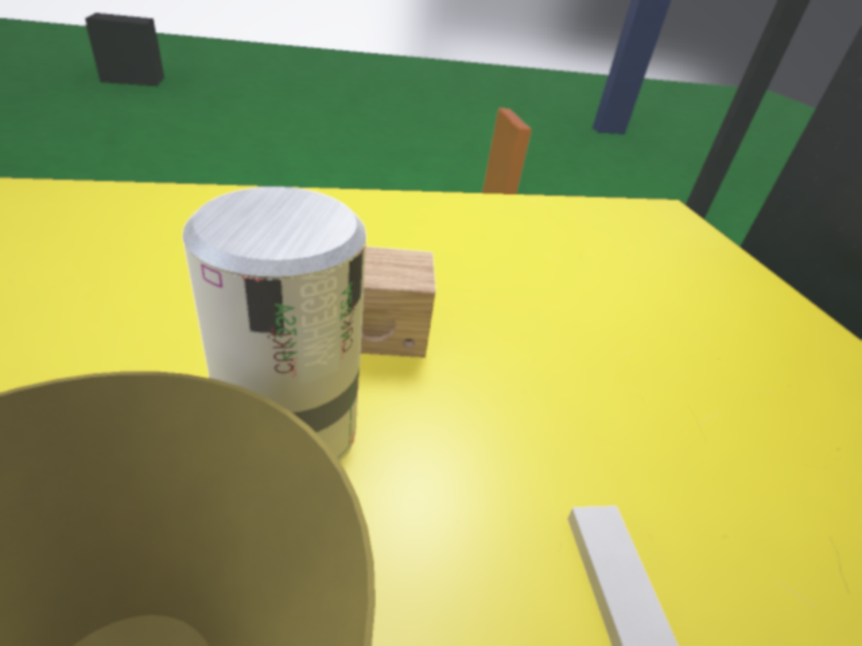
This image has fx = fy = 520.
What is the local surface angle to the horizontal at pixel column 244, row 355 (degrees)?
90
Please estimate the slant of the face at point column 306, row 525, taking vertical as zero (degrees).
30
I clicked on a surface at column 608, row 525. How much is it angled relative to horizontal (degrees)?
0
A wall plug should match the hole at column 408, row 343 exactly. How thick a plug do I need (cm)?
0.8
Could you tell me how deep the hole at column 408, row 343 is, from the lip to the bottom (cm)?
0.6
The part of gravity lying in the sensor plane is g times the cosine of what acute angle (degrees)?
37
